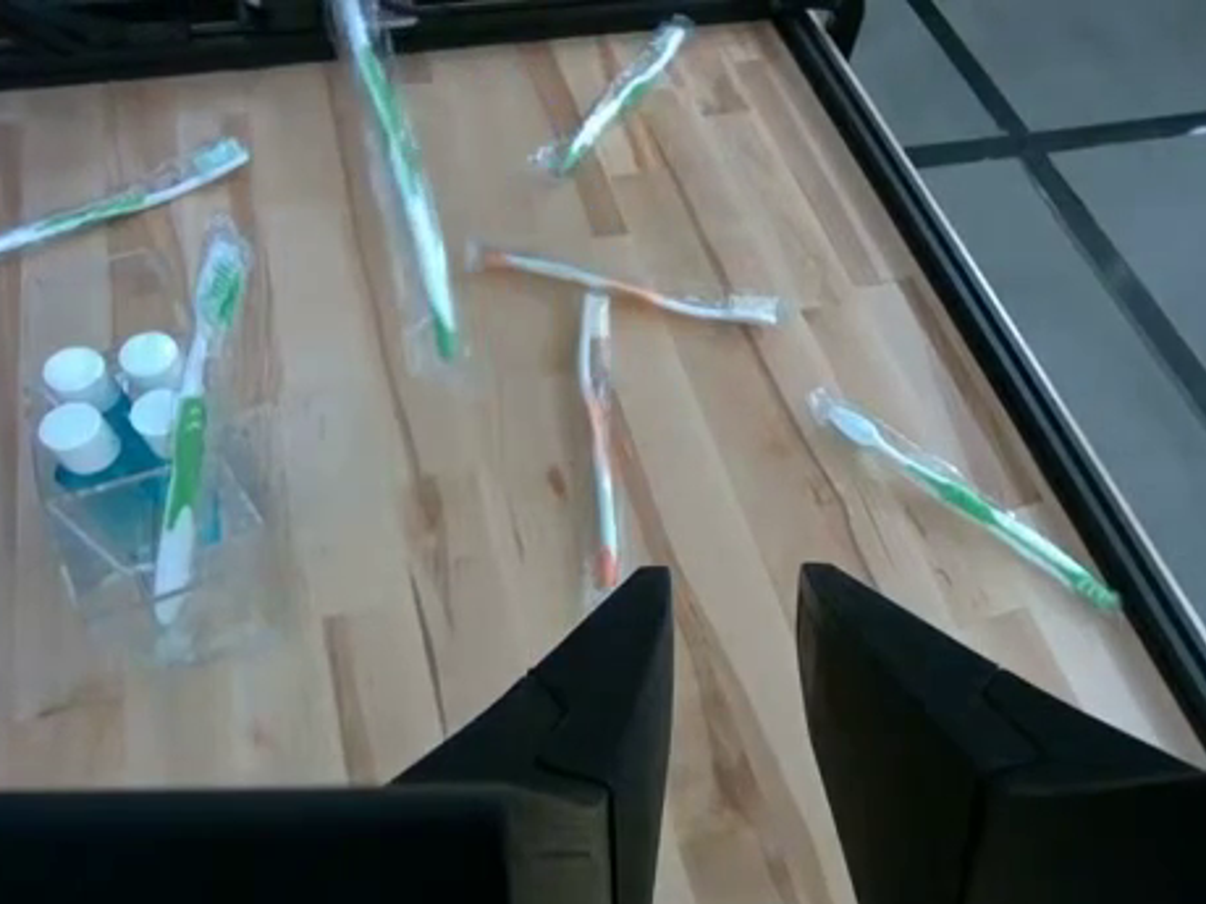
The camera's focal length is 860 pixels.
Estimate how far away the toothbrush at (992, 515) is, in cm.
46.8
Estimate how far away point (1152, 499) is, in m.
1.536
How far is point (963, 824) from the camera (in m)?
0.067
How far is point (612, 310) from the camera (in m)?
0.521
